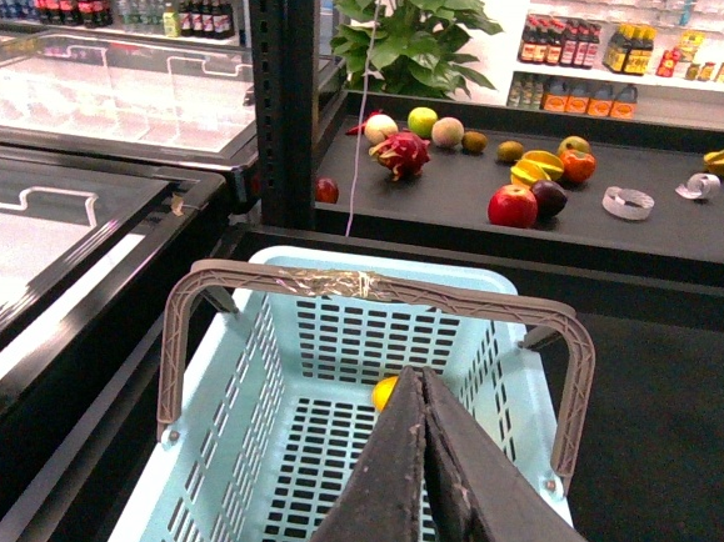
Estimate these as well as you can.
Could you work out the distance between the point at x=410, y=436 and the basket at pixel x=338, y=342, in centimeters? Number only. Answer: 54.3
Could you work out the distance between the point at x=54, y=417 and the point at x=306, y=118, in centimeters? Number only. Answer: 53.1
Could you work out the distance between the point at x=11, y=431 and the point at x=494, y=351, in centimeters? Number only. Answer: 45.2
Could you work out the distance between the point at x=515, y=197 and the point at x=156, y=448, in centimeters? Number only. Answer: 84.3
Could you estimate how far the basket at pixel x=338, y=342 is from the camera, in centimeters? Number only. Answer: 61.2
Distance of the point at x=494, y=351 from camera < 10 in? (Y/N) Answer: N
